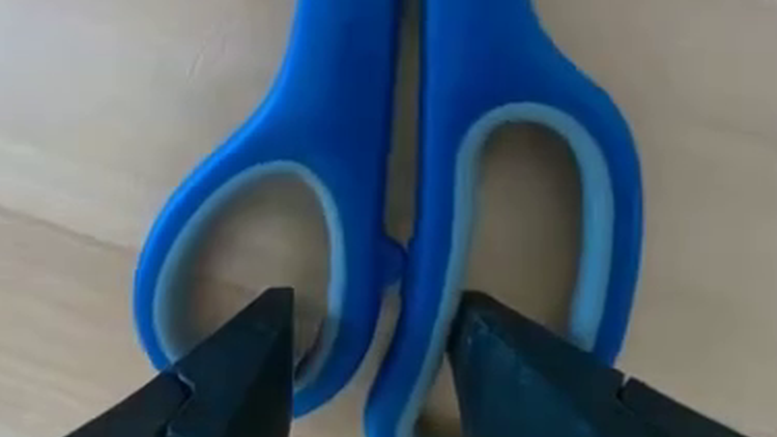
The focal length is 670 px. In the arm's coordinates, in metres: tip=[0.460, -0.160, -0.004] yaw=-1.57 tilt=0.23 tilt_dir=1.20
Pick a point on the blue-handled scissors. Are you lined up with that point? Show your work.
Blue-handled scissors: pixel (502, 79)
Going straight down, the gripper lands at: (378, 317)
Error right in the image ≈ 0.017 m
Error up in the image ≈ 0.040 m
Image right, in the arm's axes = (cos(yaw), sin(yaw)) = (cos(-1.57), sin(-1.57)) = (0.001, -1.000)
Image up, in the arm's axes = (-sin(yaw), cos(yaw)) = (1.000, 0.001)
Move = error right · image right + error up · image up = 0.017 · (0.001, -1.000) + 0.040 · (1.000, 0.001) = (0.040, -0.017) m
New position = tip + move = (0.460, -0.160) + (0.040, -0.017) = (0.500, -0.177) m
Distance to move = √(0.040² + (-0.017)²) = 0.043 m
Lined up (within 0.02 m)? 0.043 ≥ 0.02, so no
